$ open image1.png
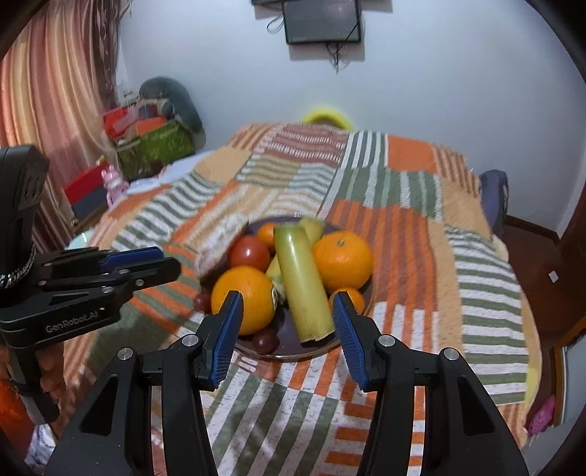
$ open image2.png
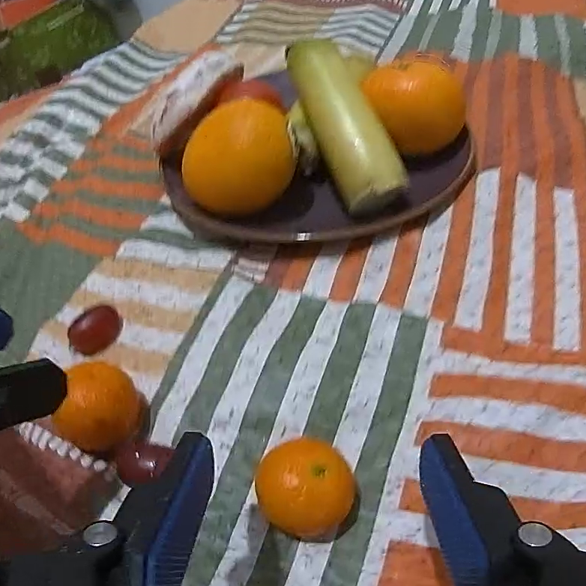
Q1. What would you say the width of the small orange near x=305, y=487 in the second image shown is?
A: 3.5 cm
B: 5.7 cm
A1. A

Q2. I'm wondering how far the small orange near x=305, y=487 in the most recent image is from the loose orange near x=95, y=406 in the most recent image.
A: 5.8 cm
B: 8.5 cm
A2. B

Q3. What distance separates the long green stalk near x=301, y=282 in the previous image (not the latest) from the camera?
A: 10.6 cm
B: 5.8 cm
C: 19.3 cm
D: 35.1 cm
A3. C

